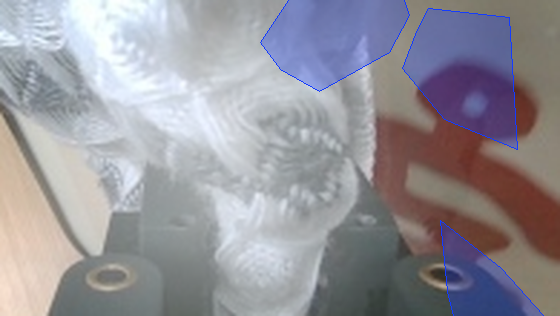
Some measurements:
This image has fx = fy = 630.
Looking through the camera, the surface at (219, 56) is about 7 cm away.
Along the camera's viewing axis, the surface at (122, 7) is 6 cm out.
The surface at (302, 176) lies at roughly 7 cm from the camera.
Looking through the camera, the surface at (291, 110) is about 7 cm away.
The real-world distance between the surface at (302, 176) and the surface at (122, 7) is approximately 3 cm.
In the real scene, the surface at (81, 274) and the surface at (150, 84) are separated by 2 cm, point to point.
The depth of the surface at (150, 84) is 7 cm.
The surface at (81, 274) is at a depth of 7 cm.
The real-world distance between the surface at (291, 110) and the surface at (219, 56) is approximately 1 cm.
